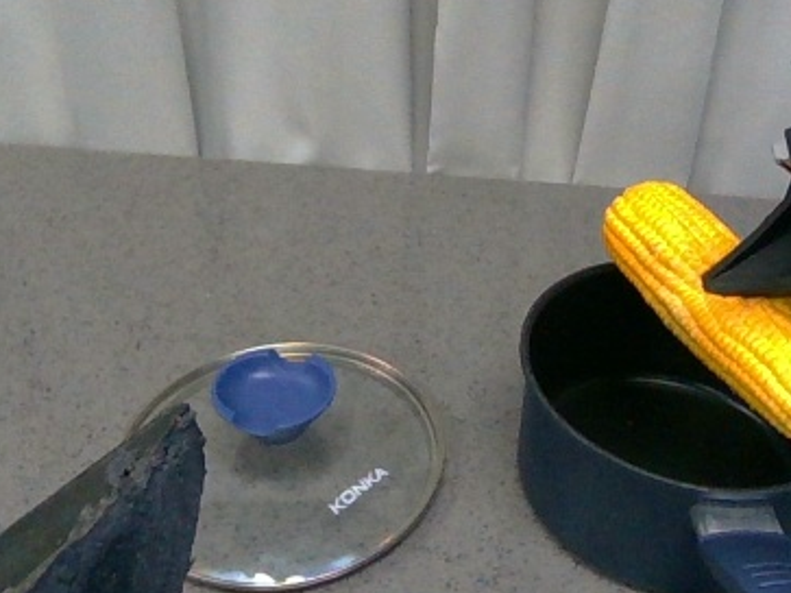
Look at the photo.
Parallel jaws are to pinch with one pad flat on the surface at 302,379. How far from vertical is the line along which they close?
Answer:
18 deg.
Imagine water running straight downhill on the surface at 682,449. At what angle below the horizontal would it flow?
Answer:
2 deg.
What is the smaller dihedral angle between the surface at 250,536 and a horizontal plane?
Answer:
4 deg.
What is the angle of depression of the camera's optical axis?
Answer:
36 deg.
